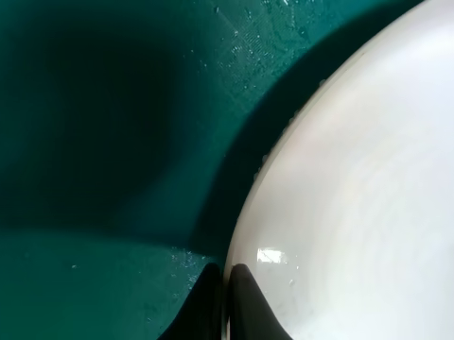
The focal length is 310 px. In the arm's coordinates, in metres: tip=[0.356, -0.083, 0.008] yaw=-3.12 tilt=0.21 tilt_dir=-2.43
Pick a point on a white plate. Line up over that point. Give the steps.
White plate: at (385, 209)
Spot straight below the gripper: (216, 253)
Offset right in the image ≈ 0.061 m
Offset up in the image ≈ 0.014 m
Image right, in the arm's axes = (cos(yaw), sin(yaw)) = (cos(-3.12), sin(-3.12)) = (-1.000, -0.022)
Image up, in the arm's axes = (-sin(yaw), cos(yaw)) = (0.022, -1.000)
Move = offset right × image right + offset up × image up = 0.061 × (-1.000, -0.022) + 0.014 × (0.022, -1.000) = (-0.061, -0.015) m
Target = tip + move = (0.356, -0.083) + (-0.061, -0.015) = (0.295, -0.098) m
Distance to move = √((-0.061)² + (-0.015)²) = 0.063 m
Already lined up (within 0.02 m)? 0.063 ≥ 0.02, so no
